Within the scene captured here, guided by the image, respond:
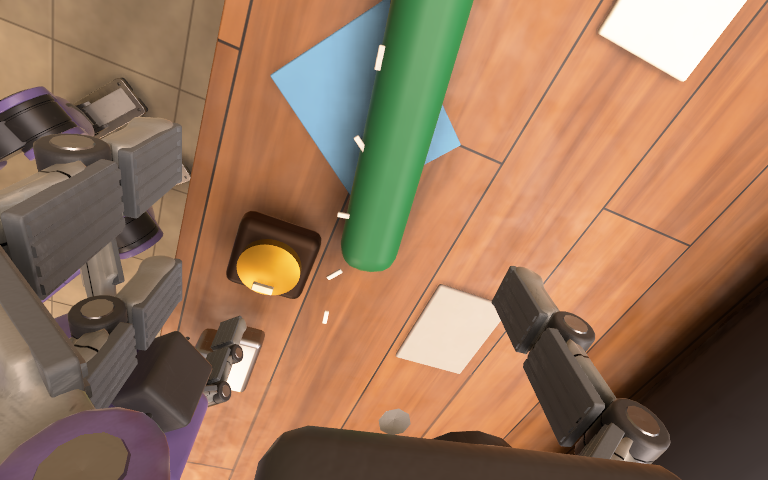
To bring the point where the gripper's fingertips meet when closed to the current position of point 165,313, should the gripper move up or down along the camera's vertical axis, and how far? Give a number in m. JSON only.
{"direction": "down", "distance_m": 0.022}

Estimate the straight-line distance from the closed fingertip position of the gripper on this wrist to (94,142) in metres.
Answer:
0.09

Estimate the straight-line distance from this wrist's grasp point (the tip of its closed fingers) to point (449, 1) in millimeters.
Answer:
212

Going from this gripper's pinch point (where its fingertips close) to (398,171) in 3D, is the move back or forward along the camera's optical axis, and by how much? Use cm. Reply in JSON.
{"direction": "forward", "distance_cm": 17.3}

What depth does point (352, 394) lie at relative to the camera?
0.56m

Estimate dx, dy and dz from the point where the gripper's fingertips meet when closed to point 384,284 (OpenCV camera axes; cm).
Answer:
(1.3, 4.7, 30.1)

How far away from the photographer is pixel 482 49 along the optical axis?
0.33 m

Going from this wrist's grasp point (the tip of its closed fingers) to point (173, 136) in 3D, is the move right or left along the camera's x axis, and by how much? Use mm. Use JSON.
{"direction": "left", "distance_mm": 53}

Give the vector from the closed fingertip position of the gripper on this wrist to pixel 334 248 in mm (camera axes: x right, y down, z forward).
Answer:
(-42, 4, 272)

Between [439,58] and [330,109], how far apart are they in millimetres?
110

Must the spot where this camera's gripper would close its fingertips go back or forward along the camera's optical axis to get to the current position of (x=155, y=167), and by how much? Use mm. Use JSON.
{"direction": "back", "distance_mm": 42}

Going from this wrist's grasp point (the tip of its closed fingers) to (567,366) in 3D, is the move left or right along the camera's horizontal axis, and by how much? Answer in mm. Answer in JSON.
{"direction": "right", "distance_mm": 68}

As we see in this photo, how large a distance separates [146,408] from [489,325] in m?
0.40

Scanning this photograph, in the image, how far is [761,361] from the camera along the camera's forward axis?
40.7cm

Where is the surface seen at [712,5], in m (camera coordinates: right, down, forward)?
(0.270, -0.192, 0.315)

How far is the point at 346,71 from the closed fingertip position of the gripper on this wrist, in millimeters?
233

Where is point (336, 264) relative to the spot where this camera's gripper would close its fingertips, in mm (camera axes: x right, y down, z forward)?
(-42, 22, 283)

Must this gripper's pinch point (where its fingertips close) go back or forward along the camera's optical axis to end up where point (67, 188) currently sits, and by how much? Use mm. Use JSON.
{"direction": "back", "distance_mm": 75}

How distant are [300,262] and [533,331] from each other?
275 millimetres

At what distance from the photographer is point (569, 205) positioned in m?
0.41
